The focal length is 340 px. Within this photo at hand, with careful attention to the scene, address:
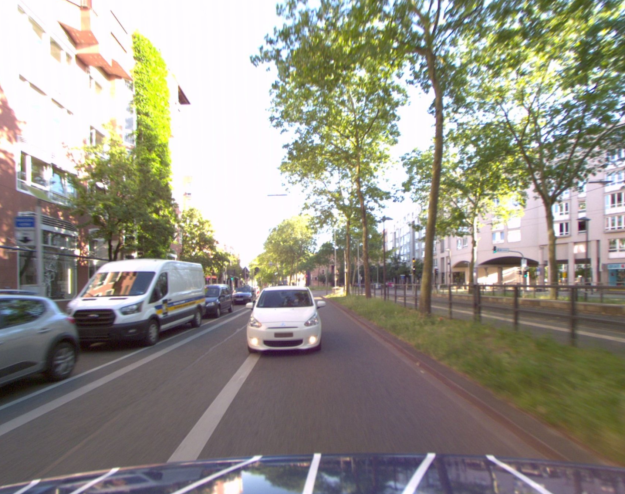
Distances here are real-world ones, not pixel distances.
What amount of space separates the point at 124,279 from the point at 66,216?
13.0 m

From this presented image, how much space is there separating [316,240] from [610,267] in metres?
50.4

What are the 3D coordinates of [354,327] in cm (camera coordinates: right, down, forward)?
(147, 283, 1144)

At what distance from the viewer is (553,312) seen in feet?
49.8

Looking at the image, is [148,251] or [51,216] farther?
[148,251]

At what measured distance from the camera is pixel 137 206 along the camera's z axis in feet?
53.9

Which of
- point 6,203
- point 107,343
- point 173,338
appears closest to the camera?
point 107,343

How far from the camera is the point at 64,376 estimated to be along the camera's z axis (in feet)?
18.4

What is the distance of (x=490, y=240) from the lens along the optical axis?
53.6 meters

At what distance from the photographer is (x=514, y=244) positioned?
50447 millimetres

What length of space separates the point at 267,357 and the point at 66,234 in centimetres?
1703

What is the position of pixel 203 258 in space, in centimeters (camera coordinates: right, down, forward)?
(-1192, 140, 3727)

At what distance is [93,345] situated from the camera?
25.5 feet

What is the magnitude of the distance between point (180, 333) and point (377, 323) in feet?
22.7

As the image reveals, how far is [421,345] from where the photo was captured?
23.7ft

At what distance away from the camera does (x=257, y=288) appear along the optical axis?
109 feet

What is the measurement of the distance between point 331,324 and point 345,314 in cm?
323

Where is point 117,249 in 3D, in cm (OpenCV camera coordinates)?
(-1224, 23, 2141)

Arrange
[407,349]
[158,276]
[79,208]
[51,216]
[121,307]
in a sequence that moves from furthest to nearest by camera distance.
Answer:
1. [79,208]
2. [51,216]
3. [158,276]
4. [121,307]
5. [407,349]

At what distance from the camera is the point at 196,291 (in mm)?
12392

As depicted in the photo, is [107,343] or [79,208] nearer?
[107,343]

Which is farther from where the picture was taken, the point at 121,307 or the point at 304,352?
the point at 121,307

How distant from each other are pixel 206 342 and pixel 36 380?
188 inches
